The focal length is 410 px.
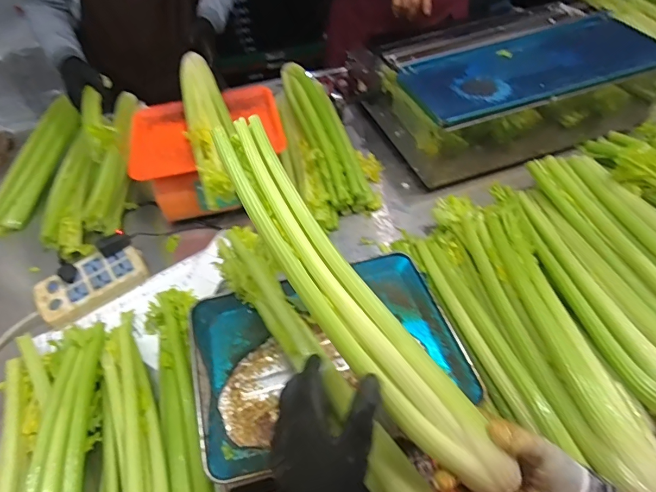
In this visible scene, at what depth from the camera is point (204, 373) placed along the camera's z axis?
50.6 centimetres

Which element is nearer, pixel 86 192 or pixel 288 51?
pixel 86 192

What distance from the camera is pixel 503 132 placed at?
0.887m

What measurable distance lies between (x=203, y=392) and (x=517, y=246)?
1.597 feet

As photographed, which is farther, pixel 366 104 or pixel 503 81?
pixel 366 104

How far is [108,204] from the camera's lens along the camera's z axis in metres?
0.804

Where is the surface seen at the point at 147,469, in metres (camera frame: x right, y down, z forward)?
(-0.223, 0.275, 0.489)

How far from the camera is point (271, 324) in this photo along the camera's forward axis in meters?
0.498

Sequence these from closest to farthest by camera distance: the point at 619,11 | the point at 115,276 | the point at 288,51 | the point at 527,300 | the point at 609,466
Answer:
the point at 609,466 → the point at 527,300 → the point at 115,276 → the point at 619,11 → the point at 288,51

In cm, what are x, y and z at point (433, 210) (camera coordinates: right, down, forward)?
(17.9, -6.1, 73.7)

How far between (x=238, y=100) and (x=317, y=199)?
0.912 ft

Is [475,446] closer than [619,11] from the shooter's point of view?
Yes

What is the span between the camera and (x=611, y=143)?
2.381 ft

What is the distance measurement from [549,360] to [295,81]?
0.737 metres

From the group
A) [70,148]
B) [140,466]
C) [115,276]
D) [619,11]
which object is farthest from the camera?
[619,11]

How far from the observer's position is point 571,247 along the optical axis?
2.100ft

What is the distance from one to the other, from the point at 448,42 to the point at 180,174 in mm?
606

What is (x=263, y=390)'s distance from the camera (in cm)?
50.0

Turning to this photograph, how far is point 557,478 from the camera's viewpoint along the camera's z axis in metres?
0.360

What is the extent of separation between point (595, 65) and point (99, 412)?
3.344ft

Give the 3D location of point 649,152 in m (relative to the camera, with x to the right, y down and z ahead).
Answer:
(0.456, -0.134, 0.639)

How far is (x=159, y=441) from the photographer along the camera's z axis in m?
0.525

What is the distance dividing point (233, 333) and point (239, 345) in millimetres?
20
